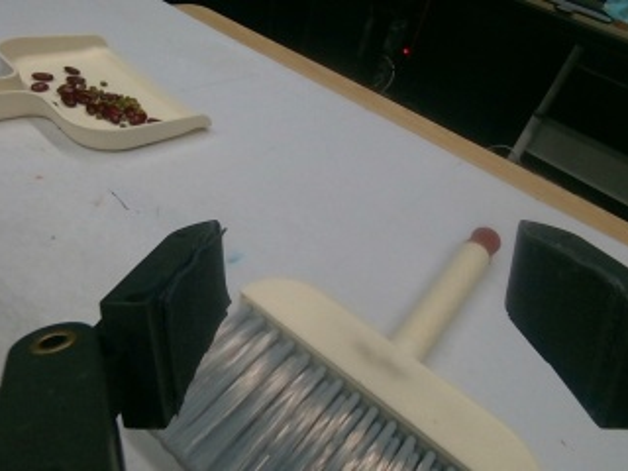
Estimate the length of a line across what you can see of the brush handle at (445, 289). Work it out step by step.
Actual span ≈ 2.1 cm
Opposite edges: (434, 281), (462, 302)
Span in the image = √((462 − 434)² + (302 − 281)²) = 35 px
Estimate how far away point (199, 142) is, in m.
0.344
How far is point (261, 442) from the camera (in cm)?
16.7
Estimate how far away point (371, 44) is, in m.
1.820
